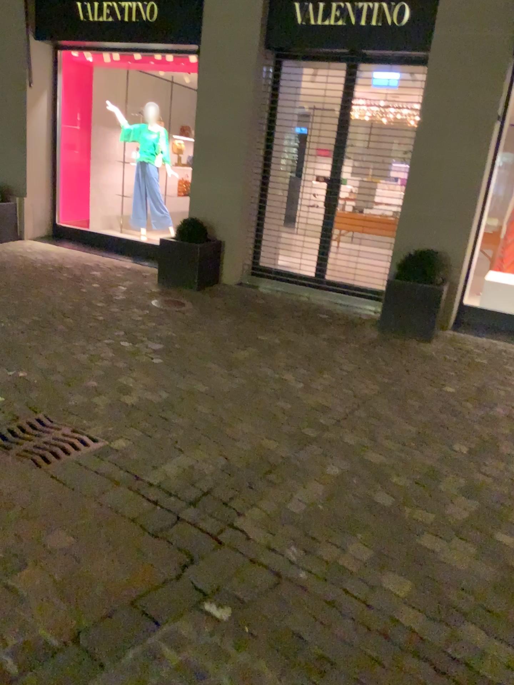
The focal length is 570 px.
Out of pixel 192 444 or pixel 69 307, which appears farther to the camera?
pixel 69 307

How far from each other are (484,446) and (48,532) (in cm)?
232

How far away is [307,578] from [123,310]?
3351 millimetres

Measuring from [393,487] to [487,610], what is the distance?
2.52ft

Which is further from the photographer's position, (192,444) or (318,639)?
(192,444)

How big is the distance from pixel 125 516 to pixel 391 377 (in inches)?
95.9

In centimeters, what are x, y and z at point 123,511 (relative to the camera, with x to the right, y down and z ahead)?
(-54, 71, 228)

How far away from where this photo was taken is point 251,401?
11.4 feet

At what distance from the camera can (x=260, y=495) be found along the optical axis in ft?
8.25

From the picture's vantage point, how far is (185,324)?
4.72 meters

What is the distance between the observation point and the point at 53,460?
8.55 feet

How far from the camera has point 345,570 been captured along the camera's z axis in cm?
210

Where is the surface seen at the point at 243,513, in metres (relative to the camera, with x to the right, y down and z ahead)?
(-0.05, 0.75, 2.37)

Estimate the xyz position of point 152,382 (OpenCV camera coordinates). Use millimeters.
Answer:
(-654, 301, 3580)

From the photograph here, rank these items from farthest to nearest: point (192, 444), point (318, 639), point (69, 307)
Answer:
point (69, 307)
point (192, 444)
point (318, 639)

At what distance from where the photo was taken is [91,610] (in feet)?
5.76

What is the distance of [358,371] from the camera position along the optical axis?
163 inches

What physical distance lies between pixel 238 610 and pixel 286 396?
1856 millimetres

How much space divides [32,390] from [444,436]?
94.8 inches

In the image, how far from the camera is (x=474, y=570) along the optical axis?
2162 mm

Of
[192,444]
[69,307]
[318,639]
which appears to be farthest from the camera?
[69,307]

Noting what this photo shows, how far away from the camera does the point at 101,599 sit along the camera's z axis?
180 cm
